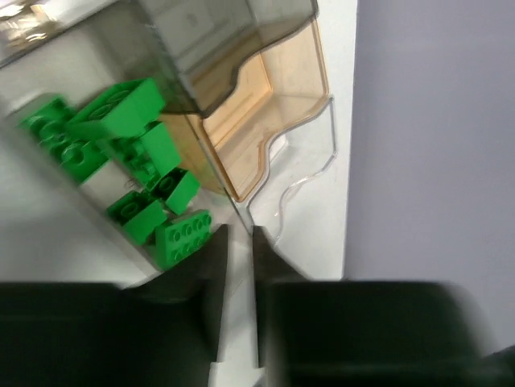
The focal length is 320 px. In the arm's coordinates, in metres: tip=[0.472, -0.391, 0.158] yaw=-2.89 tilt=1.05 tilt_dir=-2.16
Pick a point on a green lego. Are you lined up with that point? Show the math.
Green lego: pixel (137, 211)
Going straight down, the gripper lands at: (101, 190)
Offset right in the image ≈ 0.011 m
Offset up in the image ≈ -0.014 m
Image right, in the arm's axes = (cos(yaw), sin(yaw)) = (cos(-2.89), sin(-2.89)) = (-0.969, -0.249)
Image up, in the arm's axes = (-sin(yaw), cos(yaw)) = (0.249, -0.969)
Move = offset right · image right + offset up · image up = 0.011 · (-0.969, -0.249) + (-0.014) · (0.249, -0.969) = (-0.014, 0.011) m
Target = tip + move = (0.472, -0.391) + (-0.014, 0.011) = (0.458, -0.380) m
Length of the move = √((-0.014)² + 0.011²) = 0.018 m
Lined up (within 0.02 m)? 0.018 < 0.02, so yes
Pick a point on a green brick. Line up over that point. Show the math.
Green brick: pixel (179, 237)
Going straight down, the gripper lands at: (101, 190)
Offset right in the image ≈ 0.038 m
Offset up in the image ≈ -0.039 m
Image right, in the arm's axes = (cos(yaw), sin(yaw)) = (cos(-2.89), sin(-2.89)) = (-0.969, -0.249)
Image up, in the arm's axes = (-sin(yaw), cos(yaw)) = (0.249, -0.969)
Move = offset right · image right + offset up · image up = 0.038 · (-0.969, -0.249) + (-0.039) · (0.249, -0.969) = (-0.047, 0.028) m
Target = tip + move = (0.472, -0.391) + (-0.047, 0.028) = (0.425, -0.363) m
Length of the move = √((-0.047)² + 0.028²) = 0.055 m
Already lined up (within 0.02 m)? 0.055 ≥ 0.02, so no
